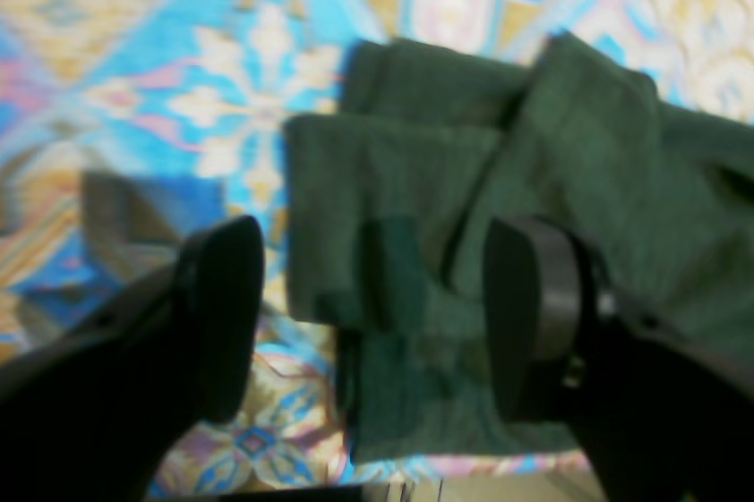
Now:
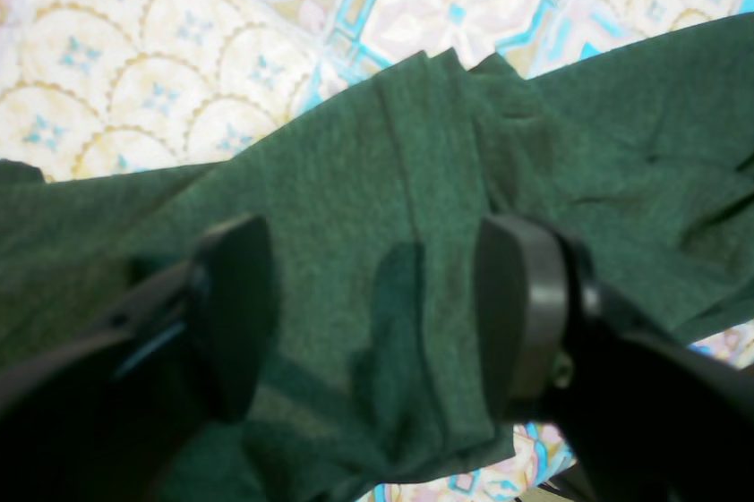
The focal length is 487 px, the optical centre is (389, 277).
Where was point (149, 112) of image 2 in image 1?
out of view
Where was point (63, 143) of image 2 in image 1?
out of view
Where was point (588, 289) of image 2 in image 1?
on the gripper
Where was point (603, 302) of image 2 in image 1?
on the gripper
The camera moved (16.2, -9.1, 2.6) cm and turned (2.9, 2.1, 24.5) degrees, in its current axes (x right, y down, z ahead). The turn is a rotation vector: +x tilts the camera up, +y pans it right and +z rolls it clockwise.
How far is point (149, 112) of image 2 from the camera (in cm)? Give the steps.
Same point in image 1: out of view, so can't triangulate
Estimated depth ≈ 17.3 cm
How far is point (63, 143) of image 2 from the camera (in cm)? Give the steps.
Same point in image 1: out of view, so can't triangulate
Estimated depth ≈ 16.6 cm
